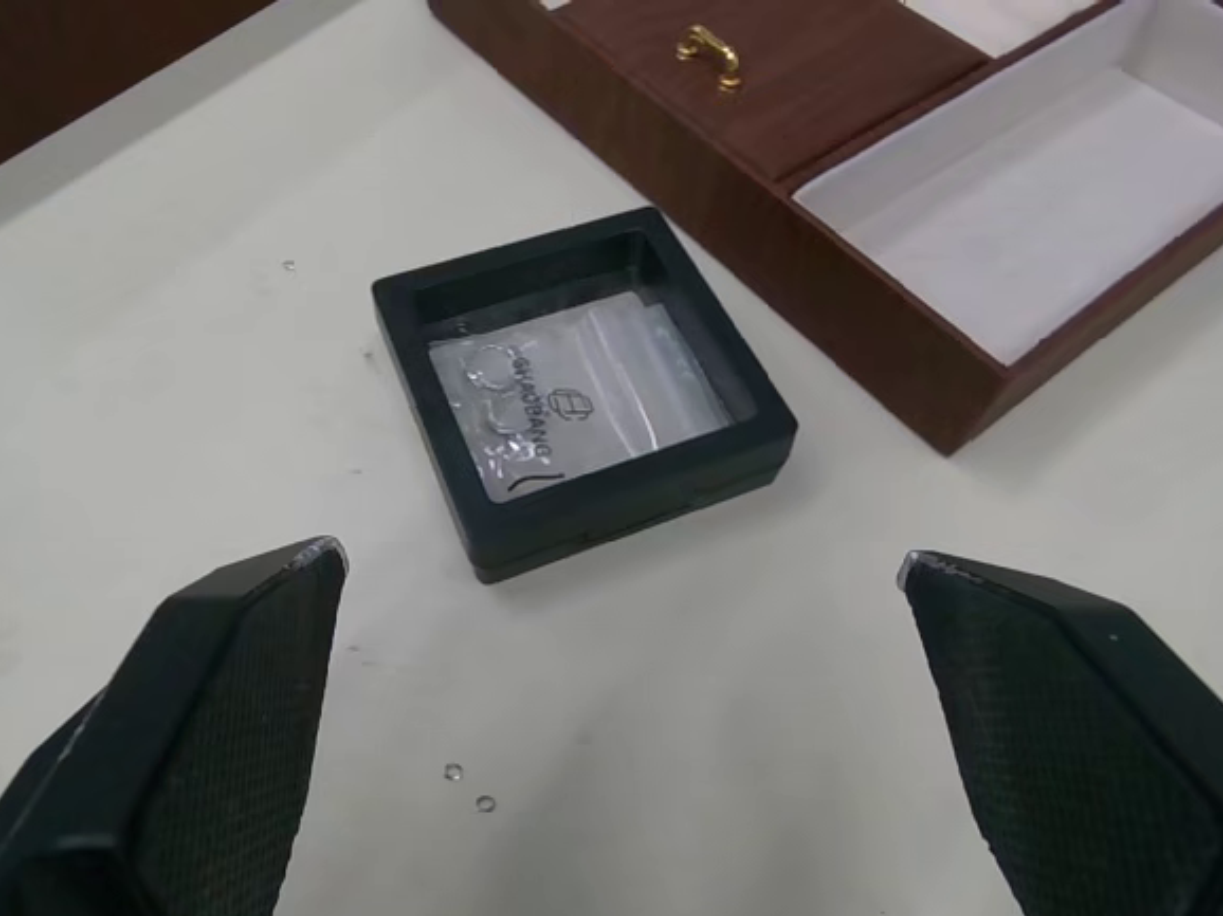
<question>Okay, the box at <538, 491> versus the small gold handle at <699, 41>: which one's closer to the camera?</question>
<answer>The box.</answer>
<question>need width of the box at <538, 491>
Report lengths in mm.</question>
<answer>68 mm.</answer>
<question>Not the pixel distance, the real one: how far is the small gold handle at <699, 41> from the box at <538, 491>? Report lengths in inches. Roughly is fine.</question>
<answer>5 in.</answer>
